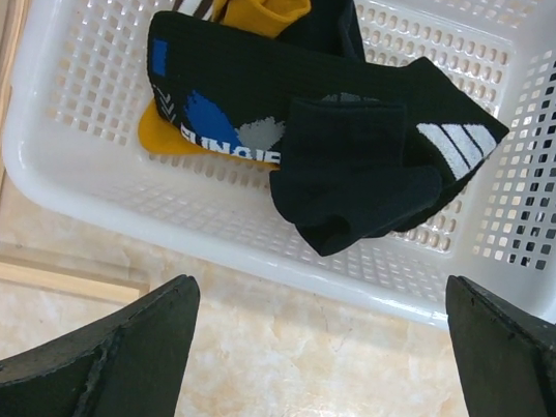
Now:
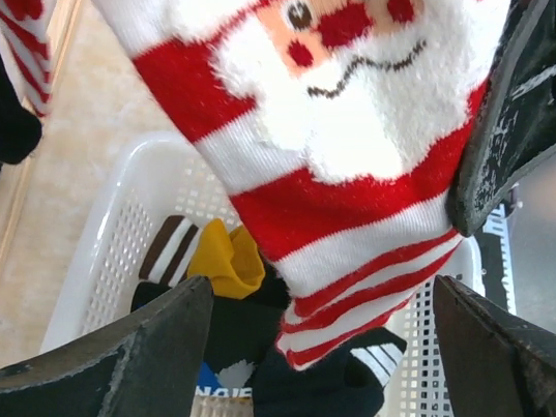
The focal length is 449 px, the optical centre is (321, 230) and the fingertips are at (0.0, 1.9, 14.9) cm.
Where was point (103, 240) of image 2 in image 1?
out of view
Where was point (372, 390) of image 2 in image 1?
[428, 172]
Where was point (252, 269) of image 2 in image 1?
[295, 2]
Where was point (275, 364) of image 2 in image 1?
[301, 126]
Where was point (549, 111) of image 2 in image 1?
out of view
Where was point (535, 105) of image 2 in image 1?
out of view
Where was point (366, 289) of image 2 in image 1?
out of view
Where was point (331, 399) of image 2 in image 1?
[369, 176]
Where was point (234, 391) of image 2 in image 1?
[258, 153]
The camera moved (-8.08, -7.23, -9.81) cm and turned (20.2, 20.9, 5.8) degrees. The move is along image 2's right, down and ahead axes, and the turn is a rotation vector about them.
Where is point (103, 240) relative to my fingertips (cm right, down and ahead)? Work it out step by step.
Same point in image 1: out of view, so can't triangulate
Depth ≈ 32.8 cm
Right of the camera ≈ -16.1 cm
Down from the camera ≈ 0.7 cm
From the fingertips = (right, down, depth) - fingertips = (-16.1, 0.7, 32.8) - (0.0, 1.9, 14.9) = (-16.1, -1.2, 17.9) cm
Between the fingers? no
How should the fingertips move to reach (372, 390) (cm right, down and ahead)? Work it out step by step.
Same point in image 1: (428, 172)
Lens distortion: small
Without the rotation = (428, 172) rotated by (-20.2, -20.9, -5.8) degrees = (263, 331)
Disparity in x = 263 - 372 = -109 px
Pixels from centre = 263 - 321 = -58 px
Depth = (focal length * move right - pixels from centre * move ahead) / disparity = (449 * (-8.08) - (-58) * (-9.81)) / (-109) = (-3627.92 - 568.98) / (-109) = -4196.9 / (-109) = 38.5 cm
Right of the camera = (x - centre x) * depth / focal length = (372 - 321) * 38.5 / 449 = 4.4 cm
Down from the camera = (y - centre y) * depth / focal length = (390 - 230) * 38.5 / 449 = 13.7 cm
From the fingertips = (right, down, depth) - fingertips = (4.4, 13.7, 38.5) - (0.0, 1.9, 14.9) = (4.4, 11.8, 23.6) cm
Between the fingers? no
